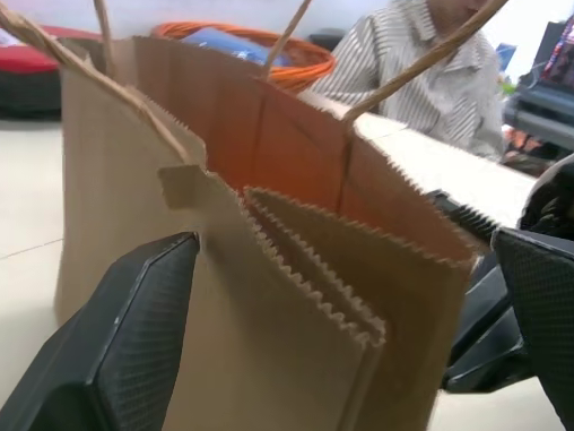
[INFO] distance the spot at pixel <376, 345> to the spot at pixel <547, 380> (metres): 0.033
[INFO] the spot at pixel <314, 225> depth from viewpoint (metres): 0.097
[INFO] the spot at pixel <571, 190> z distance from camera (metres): 0.171
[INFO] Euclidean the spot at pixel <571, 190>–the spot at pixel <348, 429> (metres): 0.144
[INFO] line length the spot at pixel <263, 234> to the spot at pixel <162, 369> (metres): 0.034
